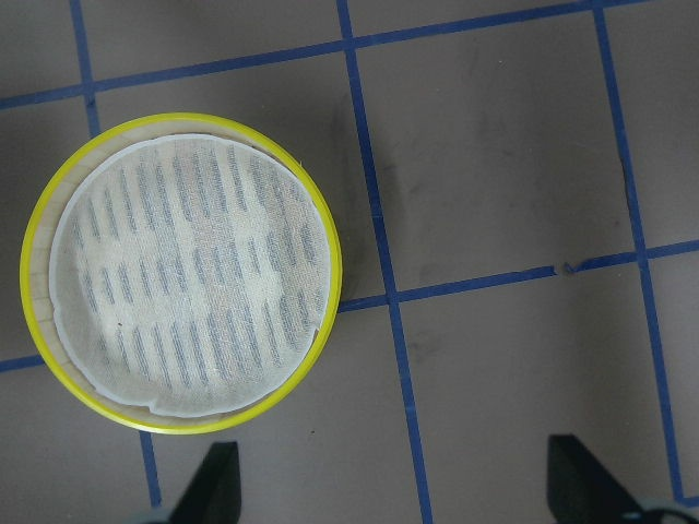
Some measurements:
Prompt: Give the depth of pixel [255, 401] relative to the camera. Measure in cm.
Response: Around 39.2 cm

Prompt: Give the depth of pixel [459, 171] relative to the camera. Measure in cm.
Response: Around 46.8 cm

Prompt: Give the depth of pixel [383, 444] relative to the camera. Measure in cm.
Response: Around 46.6 cm

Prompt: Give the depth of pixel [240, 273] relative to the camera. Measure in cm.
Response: Around 43.5 cm

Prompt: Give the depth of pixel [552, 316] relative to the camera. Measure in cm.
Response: Around 46.9 cm

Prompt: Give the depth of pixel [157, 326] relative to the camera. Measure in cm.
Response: Around 43.1 cm

